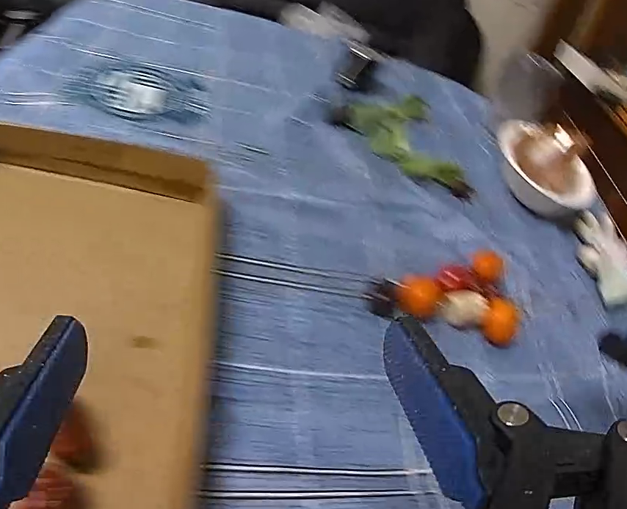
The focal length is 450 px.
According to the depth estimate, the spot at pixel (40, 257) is 260 mm from the camera.
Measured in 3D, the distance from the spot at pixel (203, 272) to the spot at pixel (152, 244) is 48 mm.
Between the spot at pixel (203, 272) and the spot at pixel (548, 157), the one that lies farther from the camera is the spot at pixel (548, 157).
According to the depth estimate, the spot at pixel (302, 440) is 252 mm from the camera.
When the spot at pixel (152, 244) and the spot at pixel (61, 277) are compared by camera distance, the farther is the spot at pixel (152, 244).
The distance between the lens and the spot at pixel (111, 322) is 253 mm.
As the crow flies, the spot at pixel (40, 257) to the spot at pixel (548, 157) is 563 mm.
